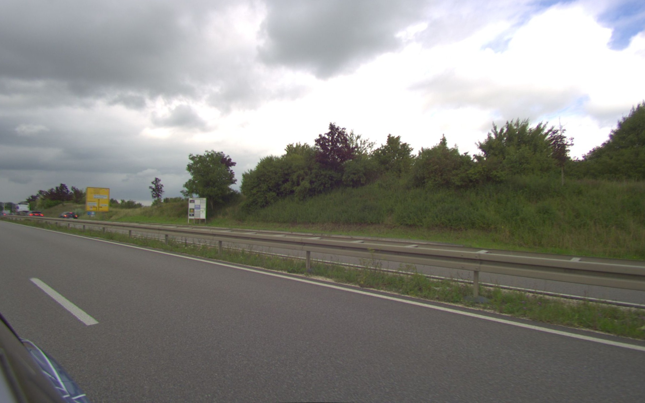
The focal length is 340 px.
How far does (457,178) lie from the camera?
85.1ft

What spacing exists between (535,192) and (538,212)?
2.37 m

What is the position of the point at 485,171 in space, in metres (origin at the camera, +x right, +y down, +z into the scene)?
(12.85, -2.15, 25.67)

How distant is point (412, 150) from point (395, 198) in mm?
12764

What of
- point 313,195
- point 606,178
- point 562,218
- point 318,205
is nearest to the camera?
point 562,218

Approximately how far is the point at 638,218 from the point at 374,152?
27278 millimetres

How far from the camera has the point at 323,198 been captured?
118 feet

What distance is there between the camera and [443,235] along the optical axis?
22.9 meters

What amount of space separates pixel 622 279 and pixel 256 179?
3656cm

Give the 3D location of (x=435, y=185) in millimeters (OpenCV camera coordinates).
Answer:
(9911, -1203, 28140)

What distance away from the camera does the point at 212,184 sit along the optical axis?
44.1m

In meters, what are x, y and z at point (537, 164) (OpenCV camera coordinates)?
(18.13, -2.87, 27.65)

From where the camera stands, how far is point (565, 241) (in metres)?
18.3

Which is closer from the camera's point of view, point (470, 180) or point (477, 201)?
point (477, 201)

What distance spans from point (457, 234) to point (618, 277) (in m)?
19.0

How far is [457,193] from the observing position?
25920 millimetres

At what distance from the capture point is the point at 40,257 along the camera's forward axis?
32.8 feet

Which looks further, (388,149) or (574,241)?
(388,149)

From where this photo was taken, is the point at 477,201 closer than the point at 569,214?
No

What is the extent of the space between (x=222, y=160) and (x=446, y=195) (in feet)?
107

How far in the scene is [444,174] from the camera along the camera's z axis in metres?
29.3

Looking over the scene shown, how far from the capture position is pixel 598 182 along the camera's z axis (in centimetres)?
2131

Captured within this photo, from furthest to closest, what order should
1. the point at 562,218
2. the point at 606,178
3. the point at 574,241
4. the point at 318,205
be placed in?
the point at 318,205 > the point at 606,178 > the point at 562,218 > the point at 574,241
